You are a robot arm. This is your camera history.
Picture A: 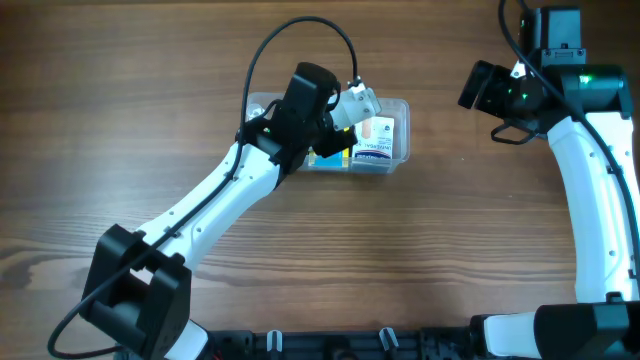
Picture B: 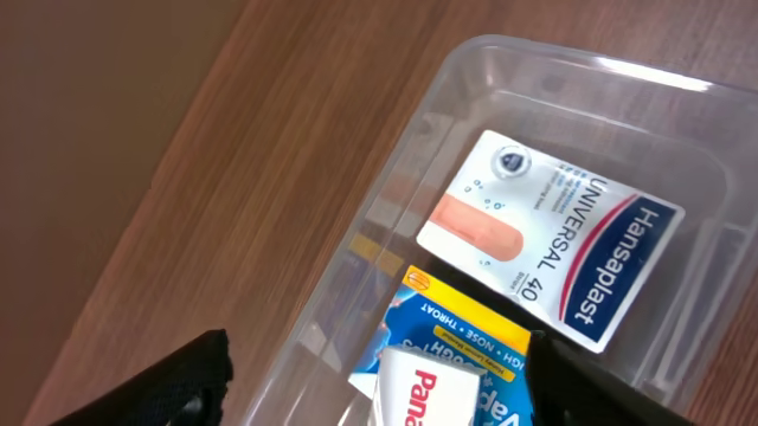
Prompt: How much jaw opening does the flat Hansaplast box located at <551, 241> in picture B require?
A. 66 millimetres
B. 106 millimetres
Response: B

